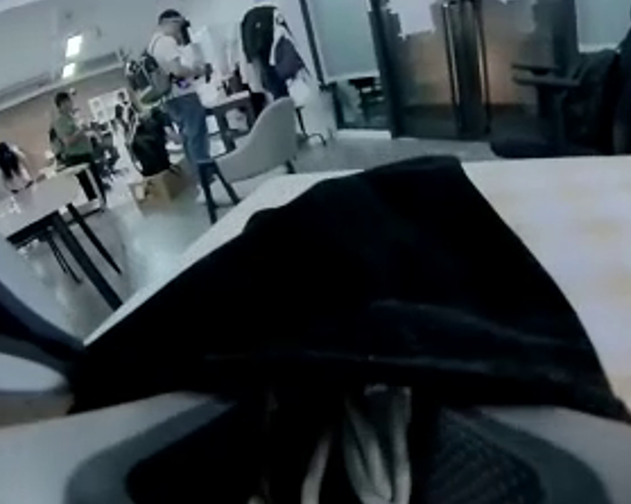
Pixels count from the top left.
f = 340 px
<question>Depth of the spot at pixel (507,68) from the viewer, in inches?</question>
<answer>82.3 inches</answer>
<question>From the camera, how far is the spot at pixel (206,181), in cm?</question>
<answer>146.6 centimeters</answer>
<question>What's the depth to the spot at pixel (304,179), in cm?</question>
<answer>49.9 centimeters</answer>
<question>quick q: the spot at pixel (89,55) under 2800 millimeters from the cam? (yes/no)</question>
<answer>no</answer>
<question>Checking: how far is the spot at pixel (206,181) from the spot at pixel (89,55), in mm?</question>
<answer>5037 millimeters</answer>
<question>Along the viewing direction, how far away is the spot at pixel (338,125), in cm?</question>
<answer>375.1 centimeters</answer>
